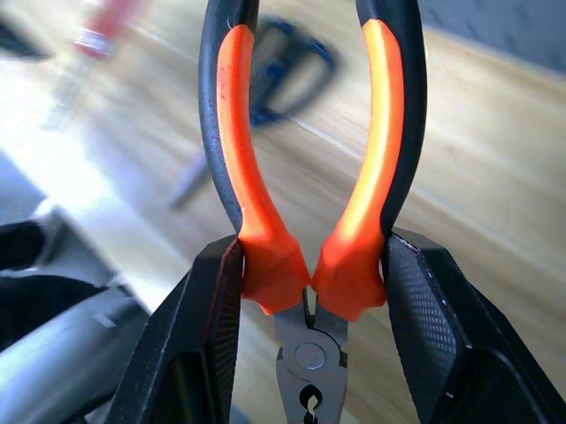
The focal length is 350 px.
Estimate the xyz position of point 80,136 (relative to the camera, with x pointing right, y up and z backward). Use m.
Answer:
(-0.201, 0.076, -0.352)

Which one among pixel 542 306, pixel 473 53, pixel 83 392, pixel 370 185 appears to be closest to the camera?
pixel 370 185

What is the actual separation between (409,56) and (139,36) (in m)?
0.337

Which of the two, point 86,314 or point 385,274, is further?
point 86,314

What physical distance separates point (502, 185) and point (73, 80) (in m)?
0.406

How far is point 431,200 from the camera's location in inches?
8.50

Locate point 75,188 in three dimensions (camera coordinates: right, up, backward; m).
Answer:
(-0.202, 0.022, -0.343)

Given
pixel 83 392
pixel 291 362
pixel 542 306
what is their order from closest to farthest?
pixel 291 362 → pixel 542 306 → pixel 83 392

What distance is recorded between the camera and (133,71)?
335 mm

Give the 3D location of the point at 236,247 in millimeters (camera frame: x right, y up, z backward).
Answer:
(-11, -9, -88)

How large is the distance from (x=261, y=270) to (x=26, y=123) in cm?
42.6

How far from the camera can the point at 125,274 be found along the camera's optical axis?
299mm

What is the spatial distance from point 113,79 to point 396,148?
1.136ft

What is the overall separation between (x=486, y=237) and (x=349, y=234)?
0.155 meters

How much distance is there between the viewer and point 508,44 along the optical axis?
0.213 metres

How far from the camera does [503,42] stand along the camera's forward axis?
0.215 meters

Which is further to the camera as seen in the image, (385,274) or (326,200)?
(326,200)

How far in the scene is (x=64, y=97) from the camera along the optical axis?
370 mm

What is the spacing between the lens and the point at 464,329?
60 mm

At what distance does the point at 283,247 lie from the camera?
0.090 m

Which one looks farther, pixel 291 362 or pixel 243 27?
pixel 291 362

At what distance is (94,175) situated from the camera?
0.336 metres

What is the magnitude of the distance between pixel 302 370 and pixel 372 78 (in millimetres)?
84
